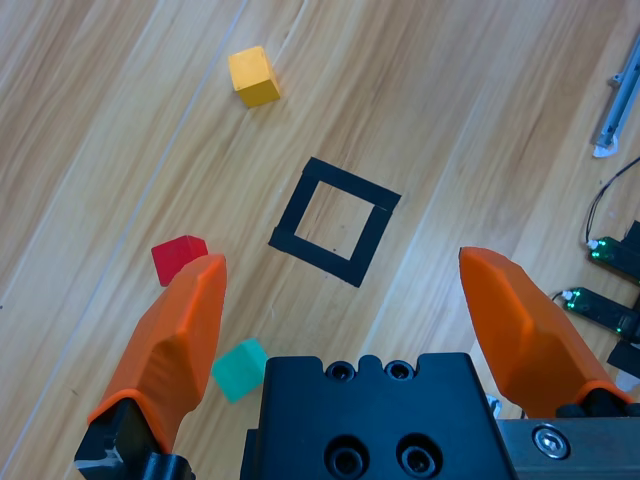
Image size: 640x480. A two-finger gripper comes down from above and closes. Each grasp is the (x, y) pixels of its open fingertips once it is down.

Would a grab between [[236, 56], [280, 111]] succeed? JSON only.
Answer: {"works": true}

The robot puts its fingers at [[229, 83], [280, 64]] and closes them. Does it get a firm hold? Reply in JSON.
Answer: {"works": true}

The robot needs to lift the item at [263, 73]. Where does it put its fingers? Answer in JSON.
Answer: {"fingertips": [[231, 92], [284, 74]]}

